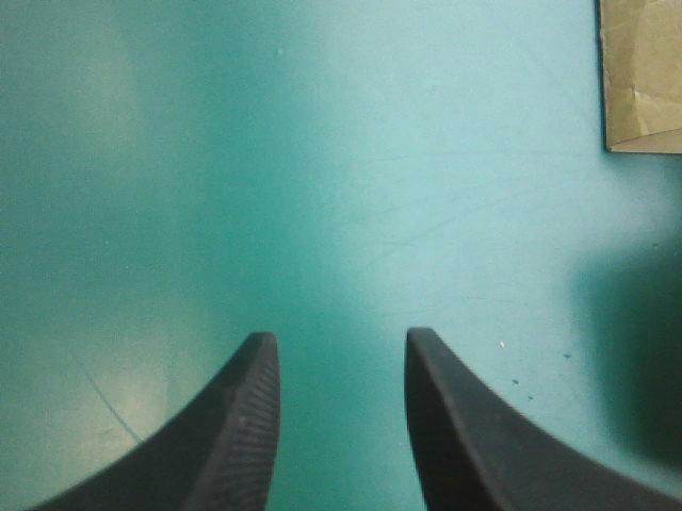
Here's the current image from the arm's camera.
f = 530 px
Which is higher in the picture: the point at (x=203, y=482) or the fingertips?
The fingertips
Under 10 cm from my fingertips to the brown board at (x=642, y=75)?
No
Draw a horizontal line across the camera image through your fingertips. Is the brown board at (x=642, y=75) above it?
Yes
